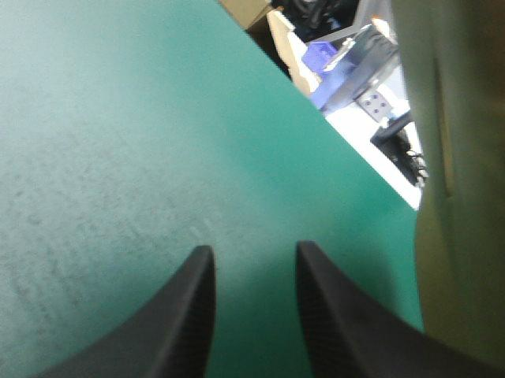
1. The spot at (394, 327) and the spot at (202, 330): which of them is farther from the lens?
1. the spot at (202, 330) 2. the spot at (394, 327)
1
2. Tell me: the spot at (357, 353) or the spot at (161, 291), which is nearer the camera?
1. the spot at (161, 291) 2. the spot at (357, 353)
2
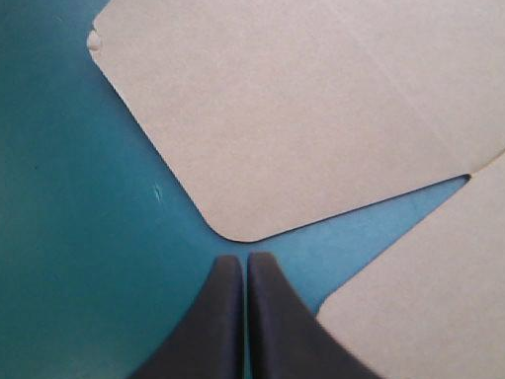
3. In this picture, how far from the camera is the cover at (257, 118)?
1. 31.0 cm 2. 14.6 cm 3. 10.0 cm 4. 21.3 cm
4
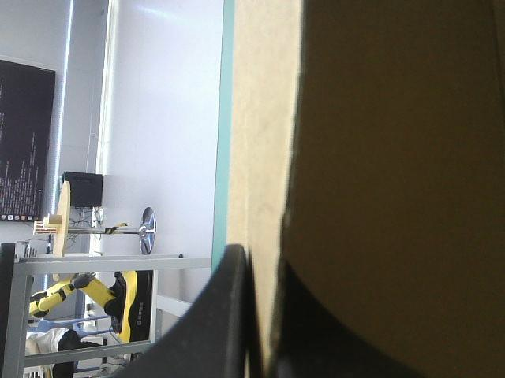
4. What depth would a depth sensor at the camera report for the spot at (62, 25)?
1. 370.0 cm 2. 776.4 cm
1
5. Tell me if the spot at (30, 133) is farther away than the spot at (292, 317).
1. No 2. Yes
2
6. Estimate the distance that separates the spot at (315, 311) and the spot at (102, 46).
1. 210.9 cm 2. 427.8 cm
2
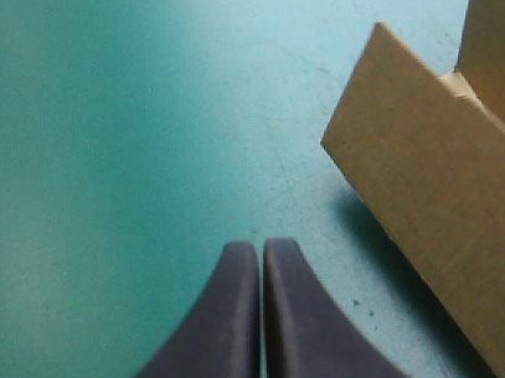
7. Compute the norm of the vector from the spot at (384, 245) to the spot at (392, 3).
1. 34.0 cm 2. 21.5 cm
2
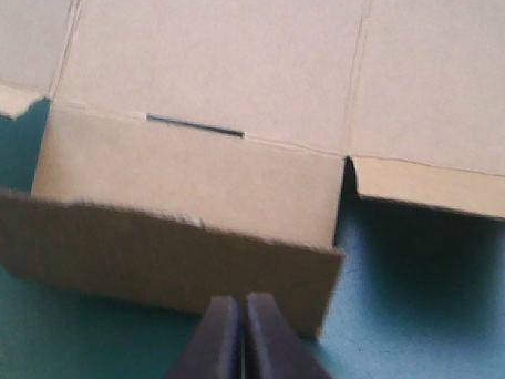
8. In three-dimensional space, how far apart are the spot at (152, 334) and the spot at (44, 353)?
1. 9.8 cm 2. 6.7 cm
2
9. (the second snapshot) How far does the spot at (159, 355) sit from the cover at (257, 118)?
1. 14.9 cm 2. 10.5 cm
1
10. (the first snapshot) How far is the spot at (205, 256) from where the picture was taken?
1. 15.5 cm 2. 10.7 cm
2
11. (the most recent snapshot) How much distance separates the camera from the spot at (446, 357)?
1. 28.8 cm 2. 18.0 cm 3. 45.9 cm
1
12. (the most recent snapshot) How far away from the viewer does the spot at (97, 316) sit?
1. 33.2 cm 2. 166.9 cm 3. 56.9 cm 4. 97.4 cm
1
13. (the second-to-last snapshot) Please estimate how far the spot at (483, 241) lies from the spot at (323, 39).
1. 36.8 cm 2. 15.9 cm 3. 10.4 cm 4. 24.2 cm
4
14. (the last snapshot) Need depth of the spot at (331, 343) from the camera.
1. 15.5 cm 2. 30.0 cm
2
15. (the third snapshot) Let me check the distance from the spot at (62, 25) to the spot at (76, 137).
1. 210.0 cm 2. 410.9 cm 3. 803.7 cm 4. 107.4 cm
4
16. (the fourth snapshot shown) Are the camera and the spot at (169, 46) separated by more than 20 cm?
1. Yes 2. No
1
